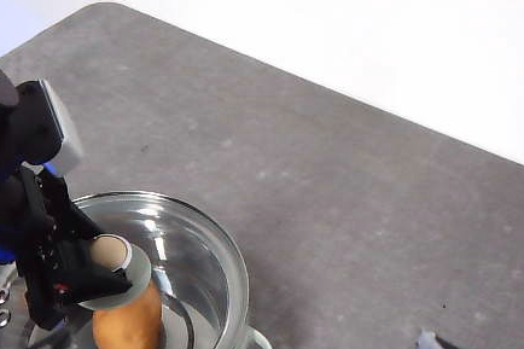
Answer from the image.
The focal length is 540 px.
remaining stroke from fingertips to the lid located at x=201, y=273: 38.1 cm
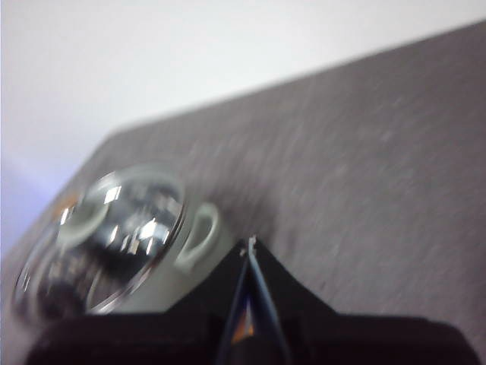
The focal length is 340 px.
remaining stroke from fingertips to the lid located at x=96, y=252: 30.5 cm
